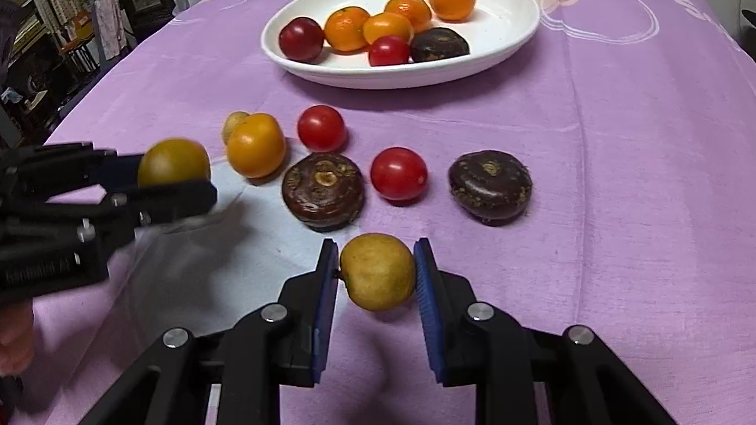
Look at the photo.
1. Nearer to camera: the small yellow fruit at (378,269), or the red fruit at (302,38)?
the small yellow fruit
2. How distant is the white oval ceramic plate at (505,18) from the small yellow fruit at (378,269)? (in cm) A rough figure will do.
28 centimeters
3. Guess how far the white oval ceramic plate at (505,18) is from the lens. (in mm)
285 millimeters
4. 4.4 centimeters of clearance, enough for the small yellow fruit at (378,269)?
yep
